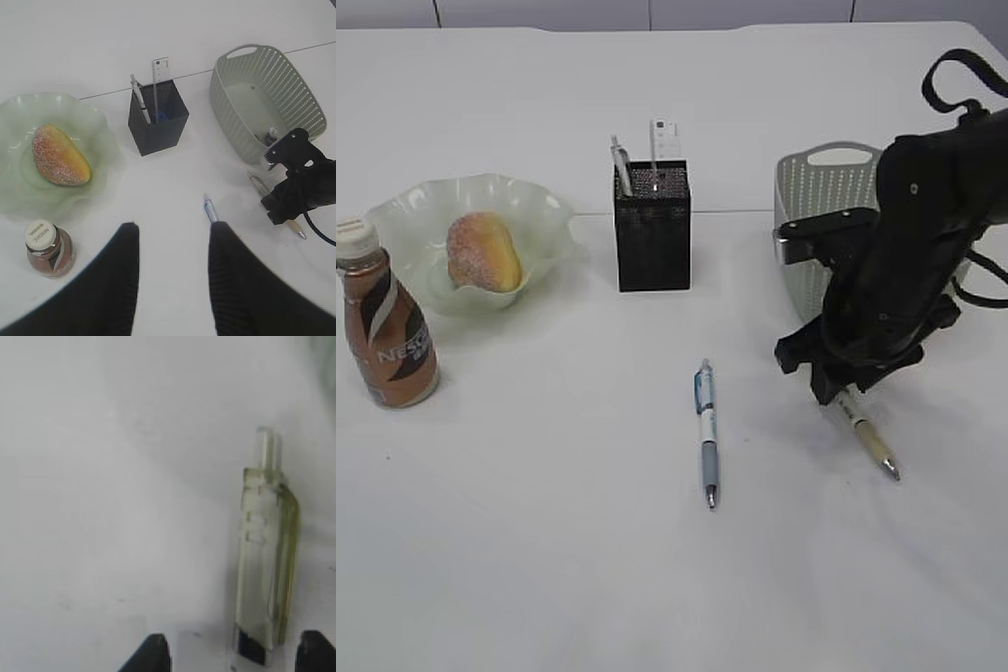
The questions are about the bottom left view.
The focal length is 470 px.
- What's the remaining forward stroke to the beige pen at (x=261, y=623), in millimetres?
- 7 millimetres
